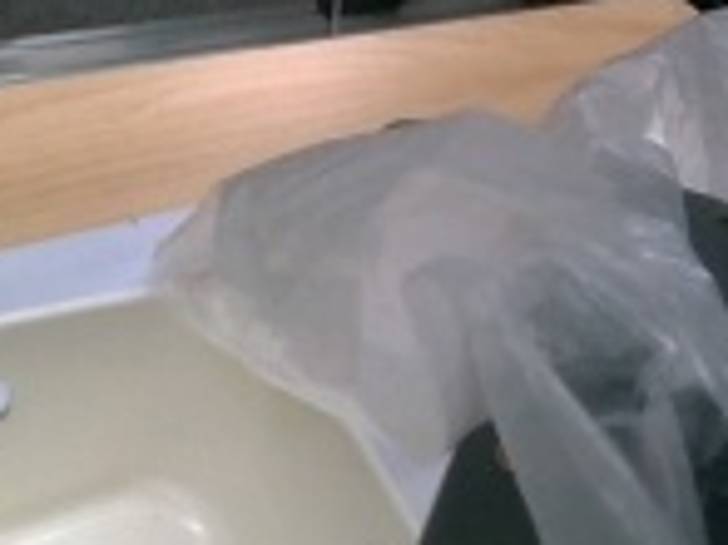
What's the range from the camera to the spot at pixel (656, 27) in cm? Answer in JSON. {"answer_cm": 62.9}
What's the range from the camera to the spot at pixel (205, 2) in cm? Answer in JSON. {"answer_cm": 142.8}
What's the range from the camera to the spot at pixel (101, 52) in cm? Answer in JSON. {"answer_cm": 132.6}
What's the range from the camera to the spot at pixel (562, 32) in cm? Answer in JSON. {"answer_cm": 59.9}
What's the range from the camera to the spot at pixel (398, 2) in cm? Answer in JSON. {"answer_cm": 149.8}
What's the range from the camera to the spot at pixel (66, 96) in cm? Answer in JSON. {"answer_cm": 47.3}
